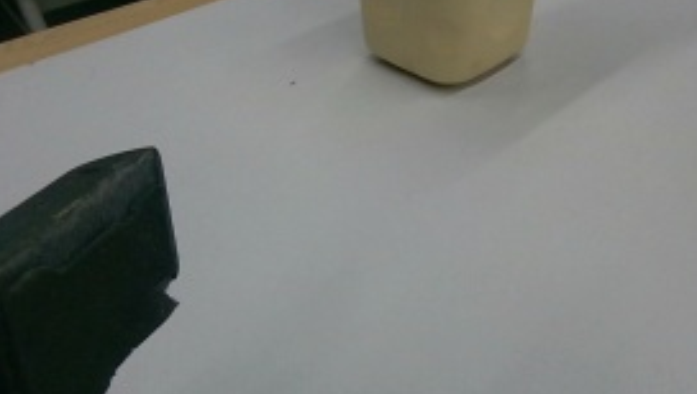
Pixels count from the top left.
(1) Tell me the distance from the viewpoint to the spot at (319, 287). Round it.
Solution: ~21 centimetres
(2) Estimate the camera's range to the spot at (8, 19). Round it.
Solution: ~152 centimetres
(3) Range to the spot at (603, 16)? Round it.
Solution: ~38 centimetres
